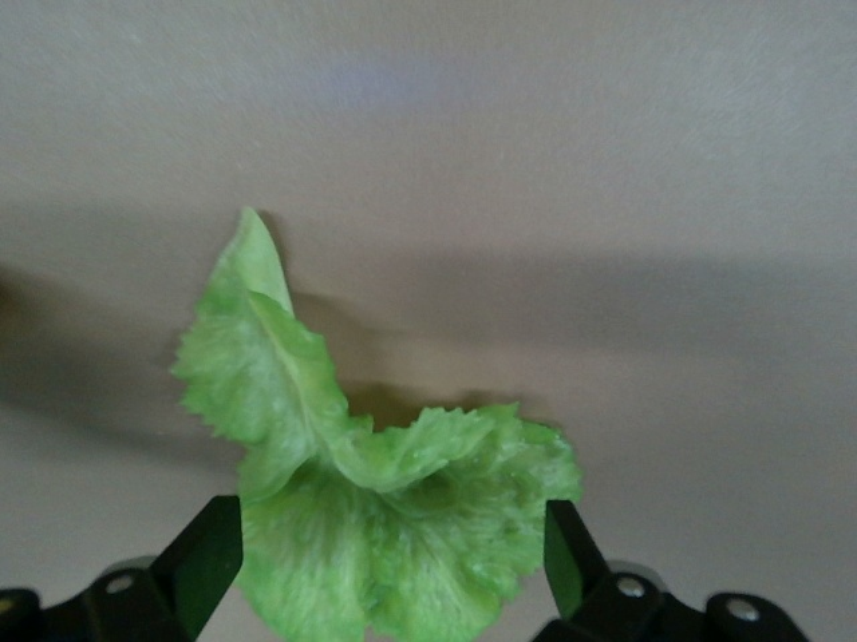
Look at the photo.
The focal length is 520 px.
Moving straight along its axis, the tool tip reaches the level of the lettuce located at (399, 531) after 1.8 cm.
